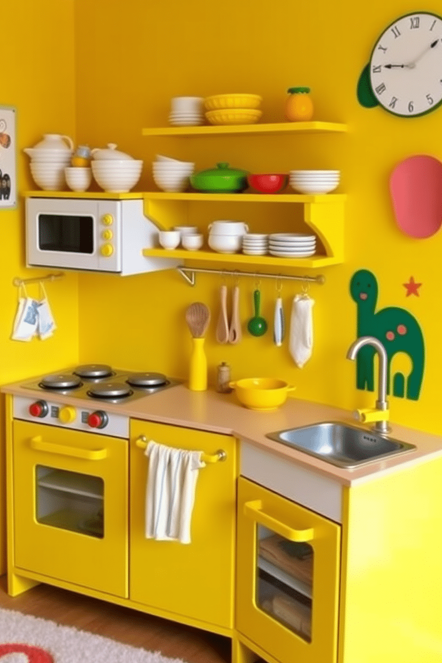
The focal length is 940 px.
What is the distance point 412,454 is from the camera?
2766mm

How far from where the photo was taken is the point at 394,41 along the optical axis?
9.63 feet

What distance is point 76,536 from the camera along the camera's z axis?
340cm

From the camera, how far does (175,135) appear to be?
3.45 m

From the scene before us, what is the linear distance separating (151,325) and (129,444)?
63cm

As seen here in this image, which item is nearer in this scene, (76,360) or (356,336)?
(356,336)

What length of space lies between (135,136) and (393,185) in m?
1.14

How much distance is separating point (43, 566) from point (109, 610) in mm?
298

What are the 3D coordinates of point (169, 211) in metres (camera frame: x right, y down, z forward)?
(-0.19, -0.45, 3.48)

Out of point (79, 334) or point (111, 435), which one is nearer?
point (111, 435)

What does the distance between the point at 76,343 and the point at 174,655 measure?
1.38m

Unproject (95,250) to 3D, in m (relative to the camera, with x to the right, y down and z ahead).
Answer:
(-0.45, -0.29, 3.38)

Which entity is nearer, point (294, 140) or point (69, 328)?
point (294, 140)

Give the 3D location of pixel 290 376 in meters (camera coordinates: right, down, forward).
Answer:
(0.25, 0.16, 3.35)

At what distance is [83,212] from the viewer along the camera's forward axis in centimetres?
340

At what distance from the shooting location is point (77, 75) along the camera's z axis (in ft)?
12.4

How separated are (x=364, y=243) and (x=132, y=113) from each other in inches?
44.2

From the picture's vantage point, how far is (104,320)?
3851 millimetres

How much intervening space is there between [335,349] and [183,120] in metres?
0.97

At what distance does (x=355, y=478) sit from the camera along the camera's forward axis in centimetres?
254

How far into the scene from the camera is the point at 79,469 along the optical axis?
337 cm
